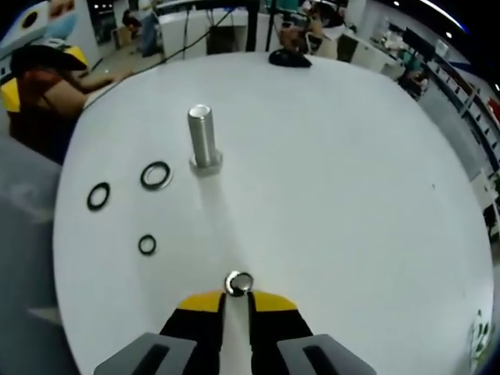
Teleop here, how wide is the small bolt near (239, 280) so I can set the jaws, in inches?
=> Looks like 0.8 in.
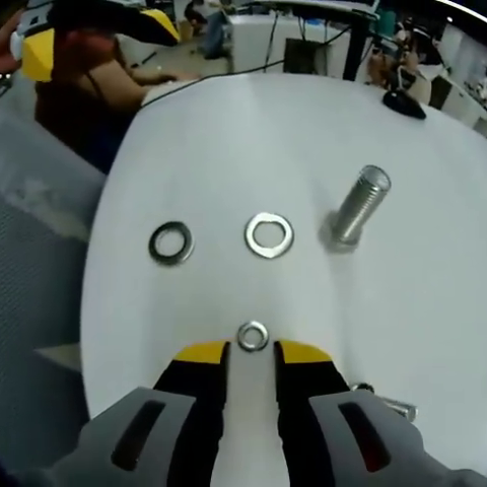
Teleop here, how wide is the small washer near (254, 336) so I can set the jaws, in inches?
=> Looks like 0.8 in.
